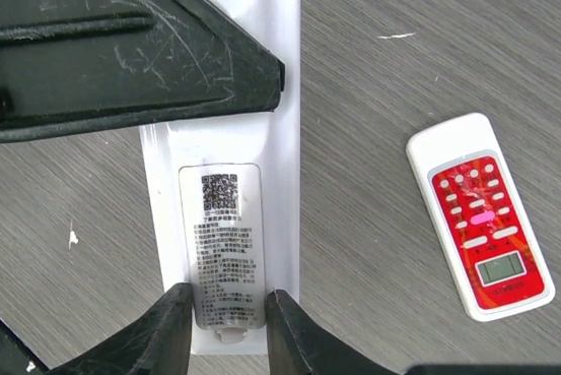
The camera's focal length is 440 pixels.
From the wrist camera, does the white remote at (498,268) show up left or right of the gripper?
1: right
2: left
1
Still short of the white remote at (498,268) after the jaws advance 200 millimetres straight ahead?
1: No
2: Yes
1
